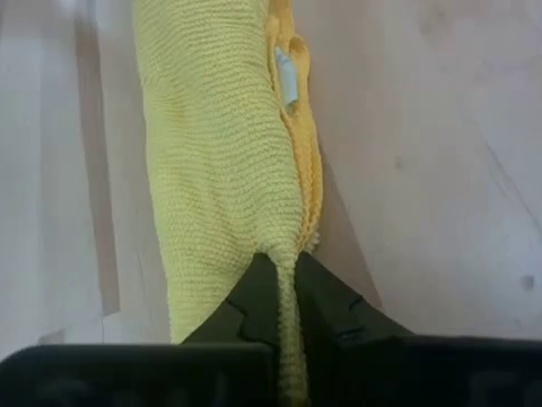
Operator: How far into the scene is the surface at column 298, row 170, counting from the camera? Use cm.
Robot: Looks like 11.3 cm.
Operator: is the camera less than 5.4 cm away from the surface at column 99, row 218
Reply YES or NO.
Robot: NO
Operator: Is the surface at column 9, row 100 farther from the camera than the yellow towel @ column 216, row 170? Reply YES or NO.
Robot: YES
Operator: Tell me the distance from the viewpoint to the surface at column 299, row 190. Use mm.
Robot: That's 109 mm.
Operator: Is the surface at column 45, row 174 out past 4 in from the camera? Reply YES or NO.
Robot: YES
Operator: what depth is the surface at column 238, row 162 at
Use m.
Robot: Roughly 0.115 m from the viewpoint.
